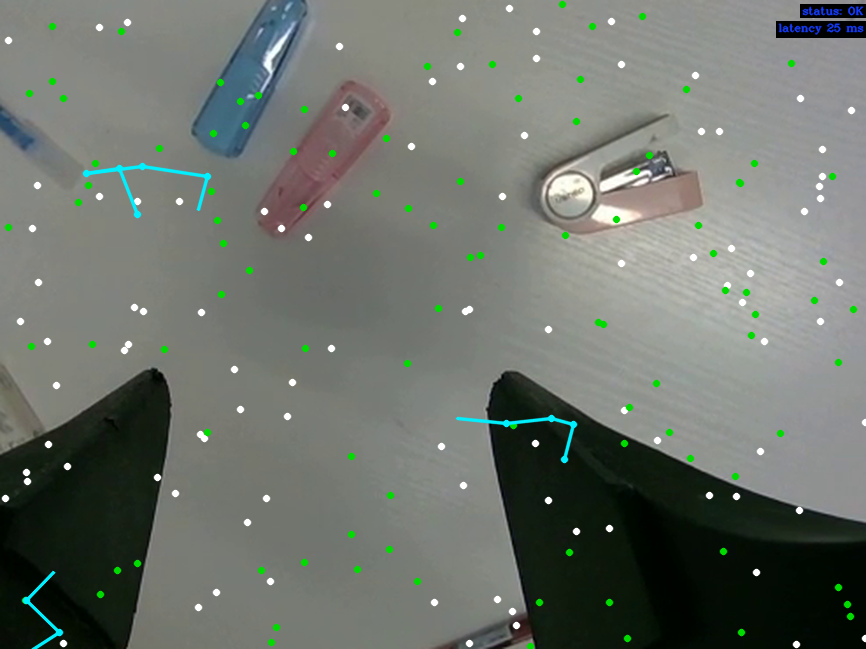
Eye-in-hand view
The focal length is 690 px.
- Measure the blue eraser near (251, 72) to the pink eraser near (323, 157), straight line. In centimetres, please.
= 5.3
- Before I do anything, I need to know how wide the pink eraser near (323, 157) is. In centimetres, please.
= 2.5
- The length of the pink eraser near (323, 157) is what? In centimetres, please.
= 8.5
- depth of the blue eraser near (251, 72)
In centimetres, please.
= 33.1
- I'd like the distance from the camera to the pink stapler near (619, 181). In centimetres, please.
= 29.2
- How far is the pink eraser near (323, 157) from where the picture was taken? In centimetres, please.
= 33.0
